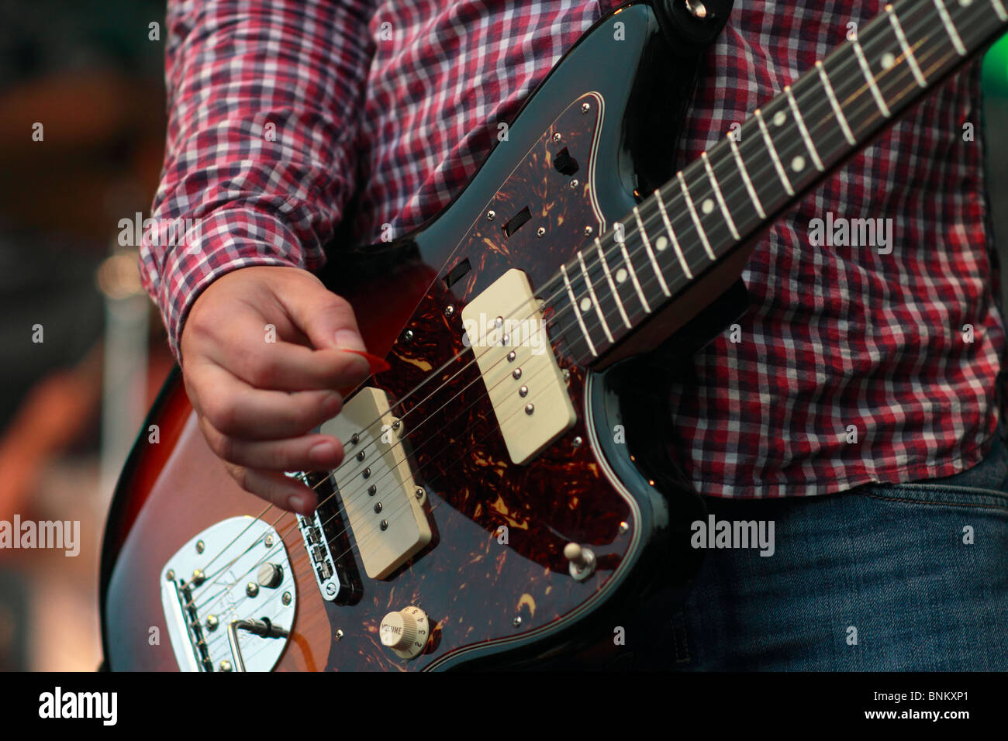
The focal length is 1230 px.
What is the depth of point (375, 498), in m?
0.69
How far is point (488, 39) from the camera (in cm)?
72.9
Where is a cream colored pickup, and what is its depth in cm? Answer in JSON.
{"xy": [518, 366], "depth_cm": 64.1}
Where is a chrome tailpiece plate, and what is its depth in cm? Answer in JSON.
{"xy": [229, 597], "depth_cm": 74.7}
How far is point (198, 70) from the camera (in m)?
0.84
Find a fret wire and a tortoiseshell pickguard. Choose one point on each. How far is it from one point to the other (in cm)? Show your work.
Fret wire: pixel (578, 311), depth ≈ 61.9 cm
Tortoiseshell pickguard: pixel (477, 453), depth ≈ 65.2 cm
Difference across the image ≈ 9.0 cm
Depth difference = 65.2 - 61.9 = 3.3 cm
Straight-line distance = sqrt(difference across the image^2 + depth difference^2) = sqrt(9.0^2 + 3.3^2) = 9.6 cm
